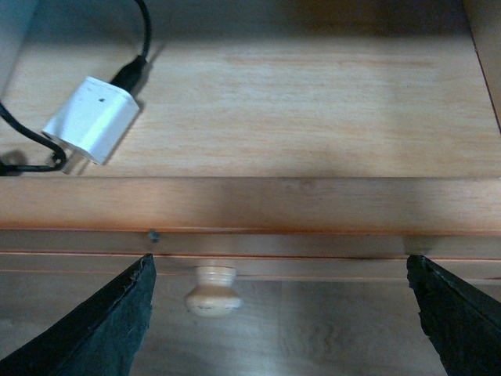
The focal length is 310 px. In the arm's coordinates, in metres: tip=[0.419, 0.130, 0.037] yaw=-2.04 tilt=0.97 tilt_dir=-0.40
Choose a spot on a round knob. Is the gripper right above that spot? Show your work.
Round knob: at (214, 288)
Spot straight below the gripper: (275, 261)
Offset right in the picture ≈ -0.023 m
Offset up in the picture ≈ -0.006 m
Picture right, in the arm's axes = (cos(yaw), sin(yaw)) = (cos(-2.04), sin(-2.04)) = (-0.452, -0.892)
Picture up, in the arm's axes = (-sin(yaw), cos(yaw)) = (0.892, -0.452)
Move = offset right × picture right + offset up × picture up = -0.023 × (-0.452, -0.892) + (-0.006) × (0.892, -0.452) = (0.005, 0.023) m
Goal = tip + move = (0.419, 0.130) + (0.005, 0.023) = (0.424, 0.153) m
Distance to move = √(0.005² + 0.023²) = 0.024 m
Lined up (within 0.02 m)? 0.024 ≥ 0.02, so no
